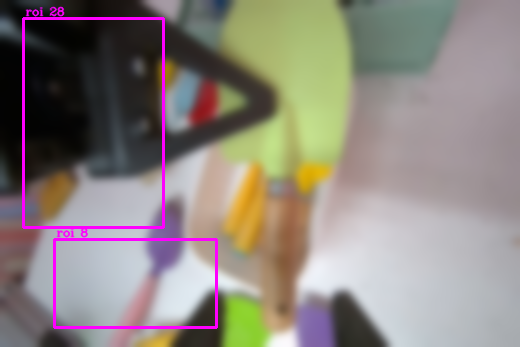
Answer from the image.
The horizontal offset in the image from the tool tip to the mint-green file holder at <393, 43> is 0.12 m right.
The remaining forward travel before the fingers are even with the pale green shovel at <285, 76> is 0.07 m.
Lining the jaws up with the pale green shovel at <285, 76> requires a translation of 0.00 m right and 0.08 m up.
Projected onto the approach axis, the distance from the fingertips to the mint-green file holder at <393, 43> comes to 0.21 m.
